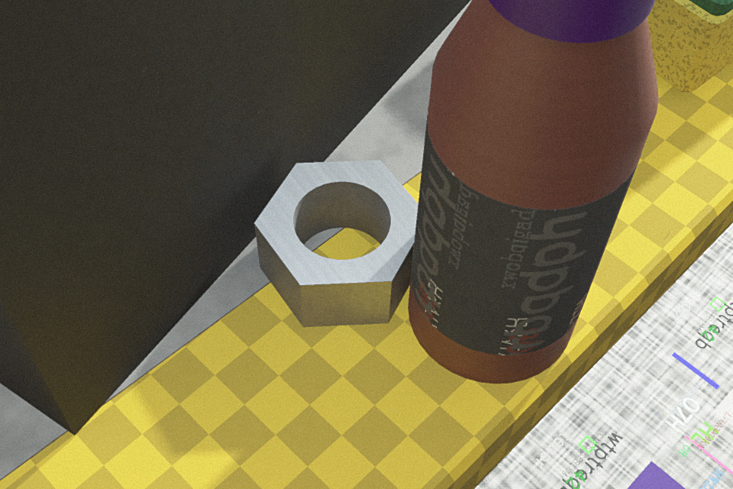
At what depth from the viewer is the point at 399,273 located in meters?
0.24

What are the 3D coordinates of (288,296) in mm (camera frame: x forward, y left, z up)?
(250, 20, -13)

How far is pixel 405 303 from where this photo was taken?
0.26m

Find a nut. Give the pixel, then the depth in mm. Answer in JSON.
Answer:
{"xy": [337, 206], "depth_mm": 262}

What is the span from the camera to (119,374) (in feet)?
0.78

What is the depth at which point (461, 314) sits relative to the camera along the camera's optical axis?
8.76 inches

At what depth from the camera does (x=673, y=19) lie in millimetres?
287

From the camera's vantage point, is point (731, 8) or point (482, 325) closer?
point (482, 325)

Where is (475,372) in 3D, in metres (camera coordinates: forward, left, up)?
(0.241, -0.027, -0.032)

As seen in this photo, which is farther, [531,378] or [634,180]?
[634,180]

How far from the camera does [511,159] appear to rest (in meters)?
0.18

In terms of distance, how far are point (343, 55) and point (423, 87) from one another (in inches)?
1.87

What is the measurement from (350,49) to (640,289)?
4.02 inches

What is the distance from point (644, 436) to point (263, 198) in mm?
958

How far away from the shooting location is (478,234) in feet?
0.65

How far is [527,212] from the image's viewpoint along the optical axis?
0.19 m

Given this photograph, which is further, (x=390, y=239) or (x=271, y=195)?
(x=271, y=195)

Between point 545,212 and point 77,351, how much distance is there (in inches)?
4.22
